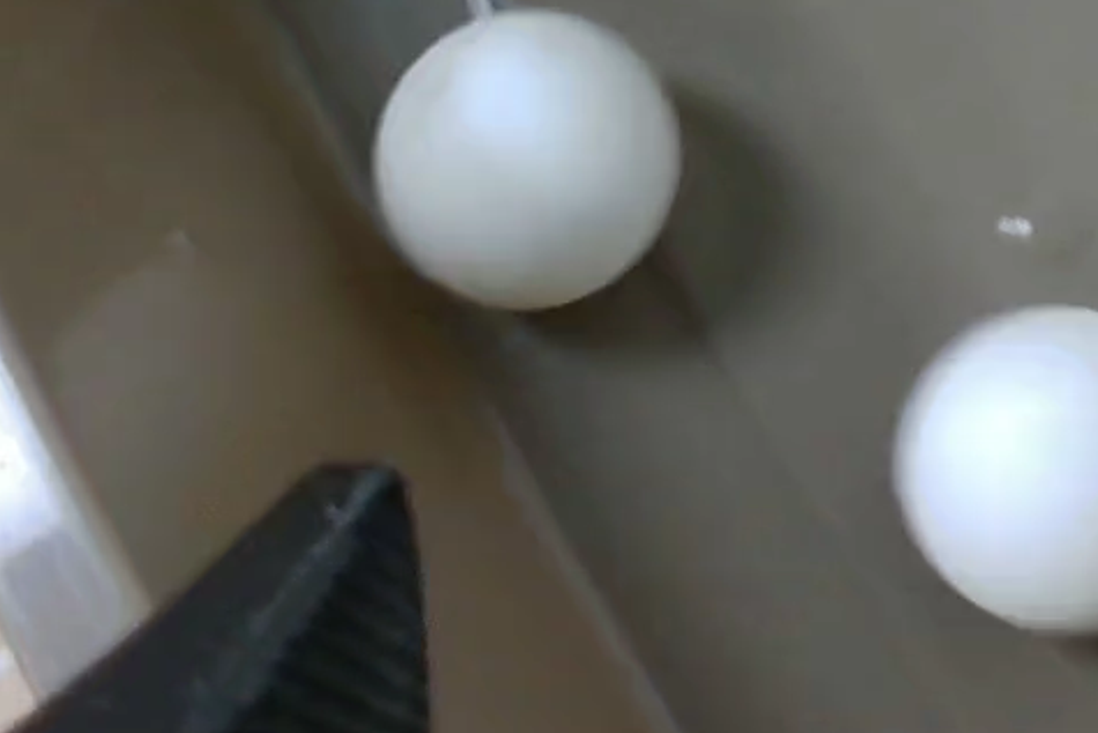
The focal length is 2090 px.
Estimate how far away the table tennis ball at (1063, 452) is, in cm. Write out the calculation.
Real span ≈ 3.9 cm
Opposite edges: (1063, 308), (1063, 632)
Span in the image = 632 - 308 = 324 px
Depth = focal length · real span / span in the image = 2090 · 3.9 / 324 = 25.2 cm
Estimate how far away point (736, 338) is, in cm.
29.3
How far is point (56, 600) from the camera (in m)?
0.201
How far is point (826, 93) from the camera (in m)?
0.302
